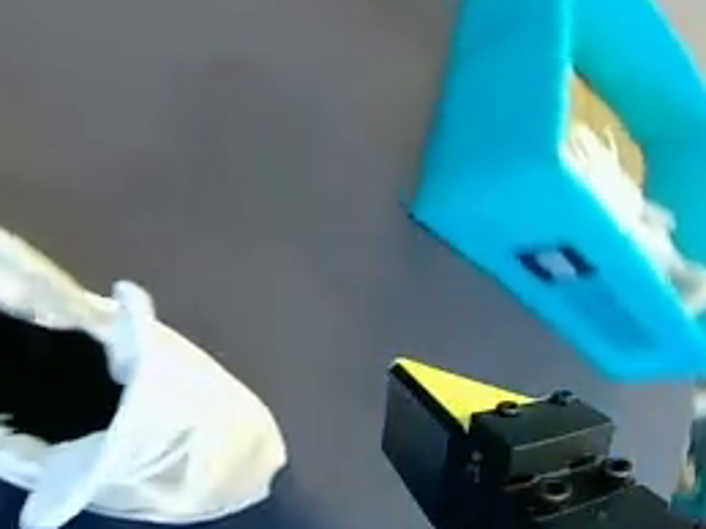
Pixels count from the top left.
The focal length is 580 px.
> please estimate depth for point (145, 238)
0.313 m
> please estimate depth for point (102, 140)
0.301 m
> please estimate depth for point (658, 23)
0.516 m
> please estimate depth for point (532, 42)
0.388 m
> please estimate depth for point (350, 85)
0.415 m
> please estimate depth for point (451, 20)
0.502 m
